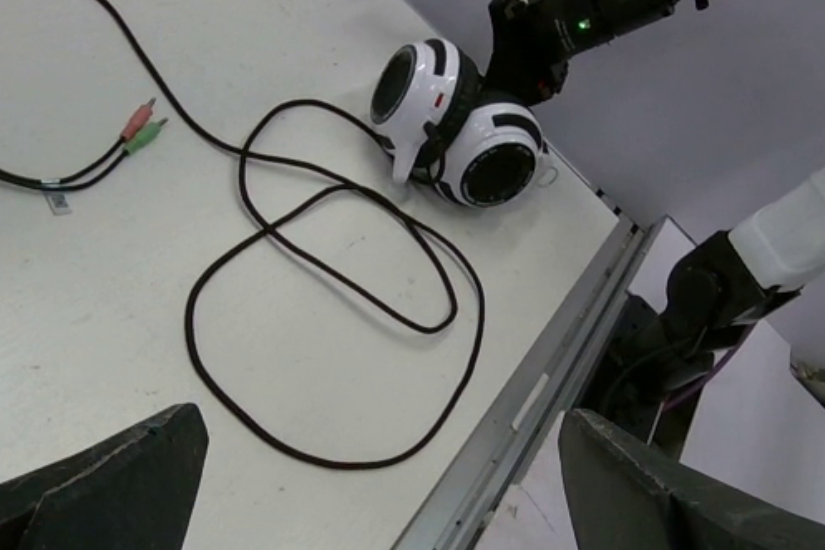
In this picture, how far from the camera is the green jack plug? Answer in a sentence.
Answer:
The depth is 43.2 cm.
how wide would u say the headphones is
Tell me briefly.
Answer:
9.3 cm, roughly.
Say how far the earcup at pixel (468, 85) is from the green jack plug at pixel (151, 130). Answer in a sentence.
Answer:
My estimate is 23.6 cm.
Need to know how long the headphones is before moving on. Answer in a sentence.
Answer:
I make the headphones about 14.8 cm.
